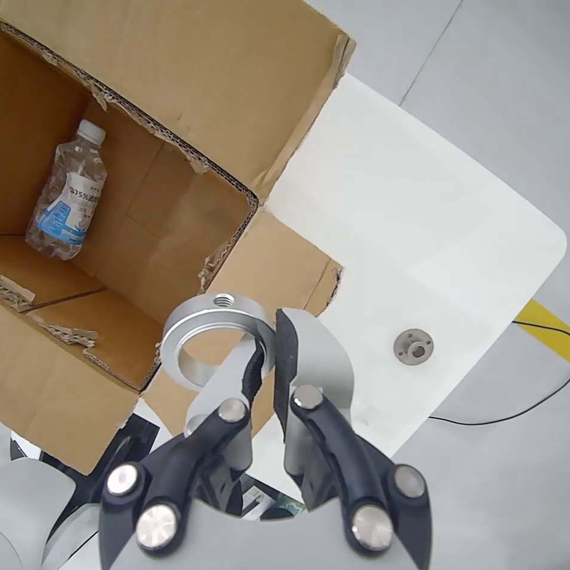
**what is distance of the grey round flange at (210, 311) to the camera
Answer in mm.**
117 mm or so.

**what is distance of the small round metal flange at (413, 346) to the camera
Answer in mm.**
406 mm or so.

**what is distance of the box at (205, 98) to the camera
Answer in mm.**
200 mm or so.

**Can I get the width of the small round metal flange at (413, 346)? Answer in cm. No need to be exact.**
Close to 6 cm.

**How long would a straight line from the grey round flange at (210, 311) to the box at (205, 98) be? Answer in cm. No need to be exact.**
Somewhere around 18 cm.

